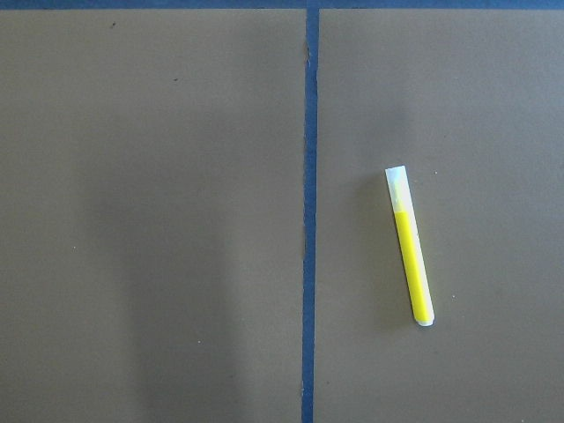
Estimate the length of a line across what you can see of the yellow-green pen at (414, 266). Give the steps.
Physical span ≈ 13.2 cm
Edge pixels: (395, 168), (426, 325)
Span in the image = sqrt((426 - 395)^2 + (325 - 168)^2) = 160 px
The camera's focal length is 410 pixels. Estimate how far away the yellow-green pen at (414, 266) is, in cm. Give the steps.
Distance from the camera = focal length * physical span / span in the image = 410 * 13.2 / 160 = 33.8 cm
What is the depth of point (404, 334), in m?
0.345
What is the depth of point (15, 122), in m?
0.333
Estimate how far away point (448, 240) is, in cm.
33.7
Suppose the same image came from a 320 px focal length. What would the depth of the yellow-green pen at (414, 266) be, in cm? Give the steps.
Distance from the camera = focal length * physical span / span in the image = 320 * 13.2 / 160 = 26.4 cm
